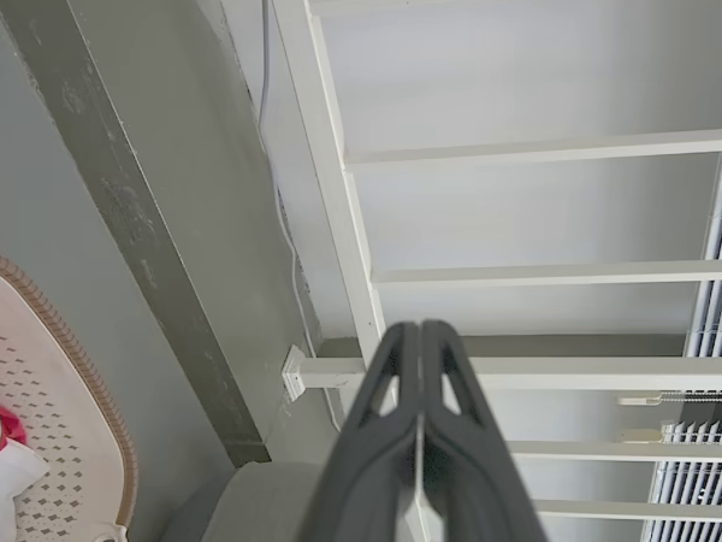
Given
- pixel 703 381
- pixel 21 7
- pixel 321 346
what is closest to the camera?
pixel 21 7

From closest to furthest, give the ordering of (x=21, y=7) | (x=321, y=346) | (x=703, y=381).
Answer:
(x=21, y=7) < (x=703, y=381) < (x=321, y=346)

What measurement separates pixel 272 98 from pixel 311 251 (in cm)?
28.9

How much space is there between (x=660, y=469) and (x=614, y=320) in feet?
0.99

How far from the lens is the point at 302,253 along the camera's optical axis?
1.14 metres

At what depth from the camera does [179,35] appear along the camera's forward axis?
781mm

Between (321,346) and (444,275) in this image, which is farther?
(321,346)

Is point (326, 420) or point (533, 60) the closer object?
point (533, 60)

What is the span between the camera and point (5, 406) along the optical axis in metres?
0.51

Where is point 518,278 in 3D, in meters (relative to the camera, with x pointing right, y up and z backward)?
(0.227, -0.011, -0.832)

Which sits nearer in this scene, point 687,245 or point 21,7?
point 21,7

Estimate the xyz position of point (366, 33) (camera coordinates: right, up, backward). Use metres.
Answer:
(0.011, 0.365, -0.923)

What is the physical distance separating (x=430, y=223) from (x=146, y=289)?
0.52m

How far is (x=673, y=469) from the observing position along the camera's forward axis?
1074 mm

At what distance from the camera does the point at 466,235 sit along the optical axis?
1.09 meters

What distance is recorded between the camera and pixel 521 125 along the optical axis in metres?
0.95

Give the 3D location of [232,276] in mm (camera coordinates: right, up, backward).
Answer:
(-185, -8, -872)

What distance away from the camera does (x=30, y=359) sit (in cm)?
48.1

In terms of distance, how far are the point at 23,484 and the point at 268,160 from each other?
654mm

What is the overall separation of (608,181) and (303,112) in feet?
1.75

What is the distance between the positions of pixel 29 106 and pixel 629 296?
986 mm

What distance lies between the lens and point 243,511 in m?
0.71

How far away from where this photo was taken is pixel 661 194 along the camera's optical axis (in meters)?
0.95
